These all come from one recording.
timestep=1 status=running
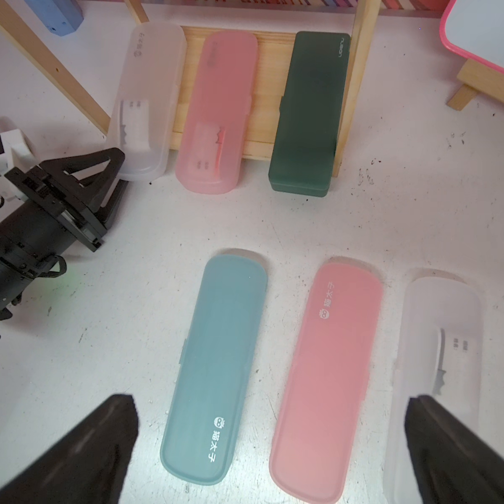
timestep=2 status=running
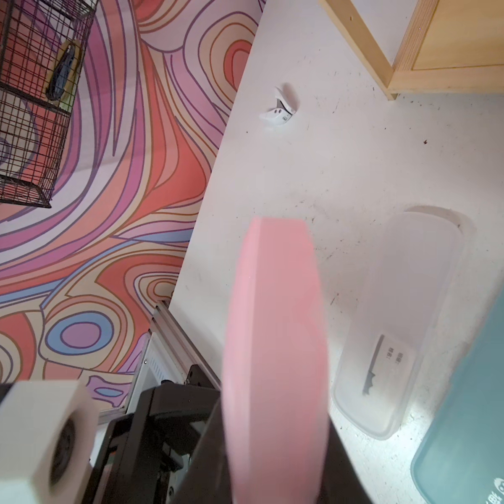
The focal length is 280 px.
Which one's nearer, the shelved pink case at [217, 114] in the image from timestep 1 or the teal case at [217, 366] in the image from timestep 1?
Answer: teal case
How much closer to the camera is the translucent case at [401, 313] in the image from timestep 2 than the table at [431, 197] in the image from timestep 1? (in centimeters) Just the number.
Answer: 4.6
